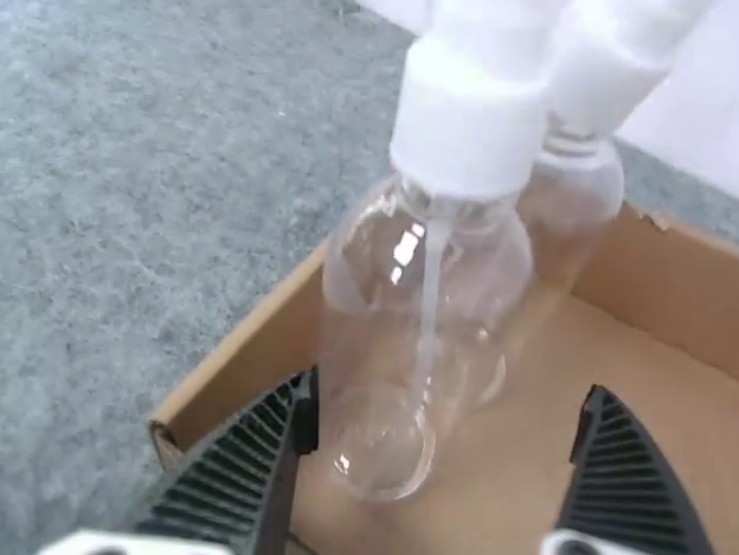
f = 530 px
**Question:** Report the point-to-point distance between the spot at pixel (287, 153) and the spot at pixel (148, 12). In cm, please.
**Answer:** 16.0 centimeters

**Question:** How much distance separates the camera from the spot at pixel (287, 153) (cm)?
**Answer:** 26.8 centimeters

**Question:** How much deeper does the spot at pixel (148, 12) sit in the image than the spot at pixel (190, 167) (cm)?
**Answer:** 8.8 centimeters

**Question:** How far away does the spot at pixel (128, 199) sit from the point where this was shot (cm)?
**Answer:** 23.2 centimeters

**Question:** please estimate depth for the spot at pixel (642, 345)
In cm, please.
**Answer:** 21.3 centimeters

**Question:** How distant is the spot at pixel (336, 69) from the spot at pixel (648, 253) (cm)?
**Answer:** 21.4 centimeters

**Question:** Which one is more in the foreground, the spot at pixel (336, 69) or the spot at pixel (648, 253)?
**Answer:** The spot at pixel (648, 253)

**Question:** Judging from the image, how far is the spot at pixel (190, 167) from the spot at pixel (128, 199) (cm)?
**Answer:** 3.3 centimeters

